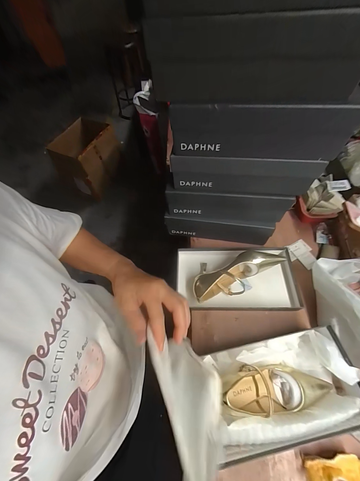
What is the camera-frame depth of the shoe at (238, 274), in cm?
52.6
